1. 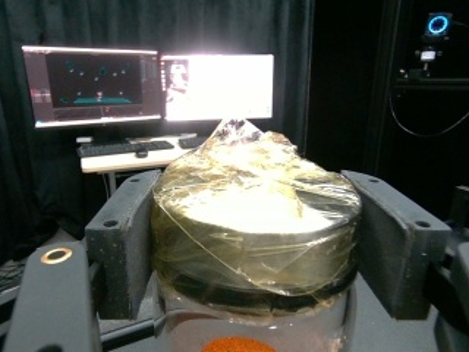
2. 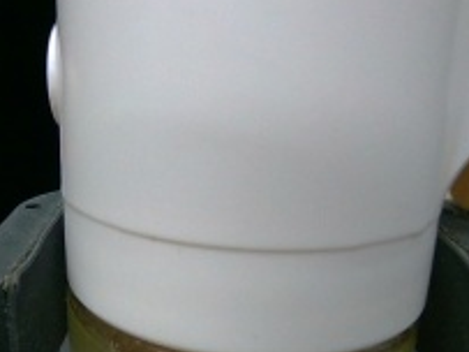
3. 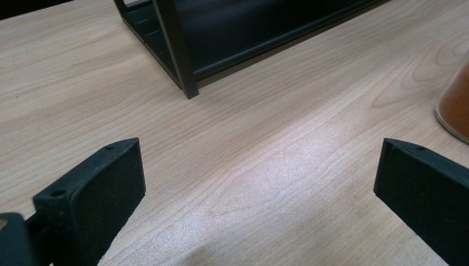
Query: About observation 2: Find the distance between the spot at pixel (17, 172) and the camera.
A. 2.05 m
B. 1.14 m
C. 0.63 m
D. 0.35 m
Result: B. 1.14 m
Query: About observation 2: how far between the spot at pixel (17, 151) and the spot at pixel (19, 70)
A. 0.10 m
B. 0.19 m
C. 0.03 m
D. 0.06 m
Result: B. 0.19 m
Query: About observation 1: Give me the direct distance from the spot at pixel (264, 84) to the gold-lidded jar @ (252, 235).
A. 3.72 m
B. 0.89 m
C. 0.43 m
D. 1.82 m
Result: D. 1.82 m
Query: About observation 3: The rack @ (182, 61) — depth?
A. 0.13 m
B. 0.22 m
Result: B. 0.22 m
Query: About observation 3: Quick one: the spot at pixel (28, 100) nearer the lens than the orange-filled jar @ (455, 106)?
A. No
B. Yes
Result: A. No
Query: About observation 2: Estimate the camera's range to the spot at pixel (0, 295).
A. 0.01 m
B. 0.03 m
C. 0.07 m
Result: C. 0.07 m
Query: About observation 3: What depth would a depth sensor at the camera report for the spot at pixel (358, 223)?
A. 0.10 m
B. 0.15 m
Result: B. 0.15 m
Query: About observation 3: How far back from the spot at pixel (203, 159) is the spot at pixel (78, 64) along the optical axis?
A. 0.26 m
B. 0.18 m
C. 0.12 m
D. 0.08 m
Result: C. 0.12 m
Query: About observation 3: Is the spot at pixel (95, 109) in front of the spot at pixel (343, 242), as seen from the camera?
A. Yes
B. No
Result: B. No
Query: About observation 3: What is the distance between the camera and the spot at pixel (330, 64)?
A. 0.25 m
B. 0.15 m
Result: A. 0.25 m
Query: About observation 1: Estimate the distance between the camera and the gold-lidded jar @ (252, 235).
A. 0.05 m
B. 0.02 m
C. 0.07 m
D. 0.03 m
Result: C. 0.07 m
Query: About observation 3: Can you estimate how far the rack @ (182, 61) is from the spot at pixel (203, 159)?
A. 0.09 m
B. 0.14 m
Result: A. 0.09 m
